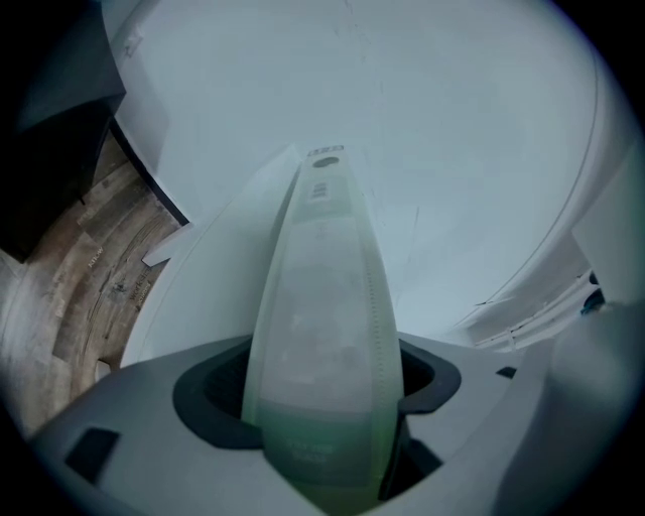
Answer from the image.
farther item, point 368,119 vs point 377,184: point 377,184
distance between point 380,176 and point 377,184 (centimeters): 3
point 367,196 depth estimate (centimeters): 47
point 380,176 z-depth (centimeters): 43
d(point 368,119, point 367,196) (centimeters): 23
